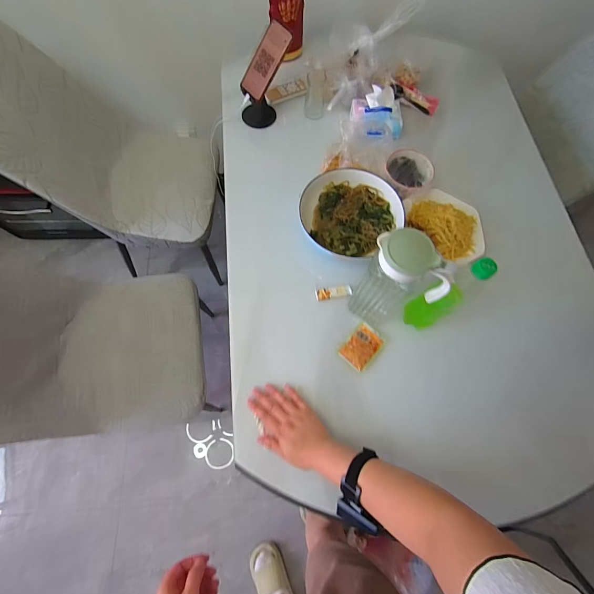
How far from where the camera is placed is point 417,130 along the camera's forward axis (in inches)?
35.86

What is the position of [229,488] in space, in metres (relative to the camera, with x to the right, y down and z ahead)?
(-0.253, 0.723, 1.199)

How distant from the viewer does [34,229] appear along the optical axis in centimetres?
145.8

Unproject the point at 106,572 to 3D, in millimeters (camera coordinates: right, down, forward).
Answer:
(-648, 940, 1083)

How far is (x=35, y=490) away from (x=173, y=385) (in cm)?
76.0

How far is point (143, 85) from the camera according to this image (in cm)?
119.2

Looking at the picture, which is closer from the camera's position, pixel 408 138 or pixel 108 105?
pixel 408 138

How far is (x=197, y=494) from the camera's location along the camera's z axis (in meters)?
1.183

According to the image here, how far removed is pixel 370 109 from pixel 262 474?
87.7cm

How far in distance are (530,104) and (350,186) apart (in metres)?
0.818

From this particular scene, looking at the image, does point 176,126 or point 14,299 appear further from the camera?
point 176,126

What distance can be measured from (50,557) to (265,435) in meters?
1.107

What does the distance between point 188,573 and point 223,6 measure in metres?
1.622

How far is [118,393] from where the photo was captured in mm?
866

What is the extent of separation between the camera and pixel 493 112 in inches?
38.15

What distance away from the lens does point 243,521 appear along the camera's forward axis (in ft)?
3.857

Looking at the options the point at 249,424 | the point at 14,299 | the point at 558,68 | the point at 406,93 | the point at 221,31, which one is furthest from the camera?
the point at 221,31

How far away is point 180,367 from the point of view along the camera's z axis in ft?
3.010

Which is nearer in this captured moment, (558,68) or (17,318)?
(17,318)

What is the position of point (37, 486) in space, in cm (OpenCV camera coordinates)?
(-93.1, 67.9, 113.8)

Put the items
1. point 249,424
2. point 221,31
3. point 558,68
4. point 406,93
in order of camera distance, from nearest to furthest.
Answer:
point 249,424, point 406,93, point 558,68, point 221,31

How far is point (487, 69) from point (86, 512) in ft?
6.473

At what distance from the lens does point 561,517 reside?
1200 mm
